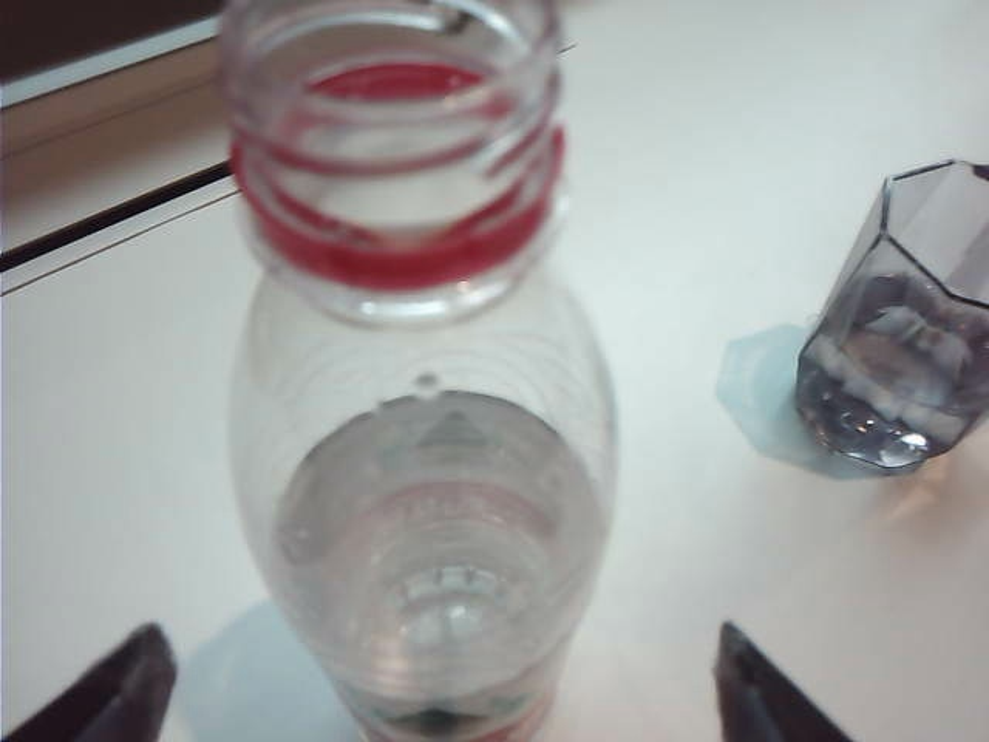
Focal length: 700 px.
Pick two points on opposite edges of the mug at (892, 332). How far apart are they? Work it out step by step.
Real span ≈ 11.9 cm
Edge pixels: (892, 178), (892, 470)
Apparent span = 470 − 178 = 292 px
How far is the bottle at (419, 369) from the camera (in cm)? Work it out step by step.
Real span ≈ 16.9 cm
Edge pixels: (235, 373), (606, 366)
Apparent span = √((606 − 235)² + (373 − 366)²) = 371 px
Depth = focal length × real span / apparent span = 700 × 16.9 / 371 = 31.9 cm
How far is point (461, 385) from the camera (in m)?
0.32
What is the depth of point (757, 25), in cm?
52.6
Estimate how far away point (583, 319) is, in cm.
34.3
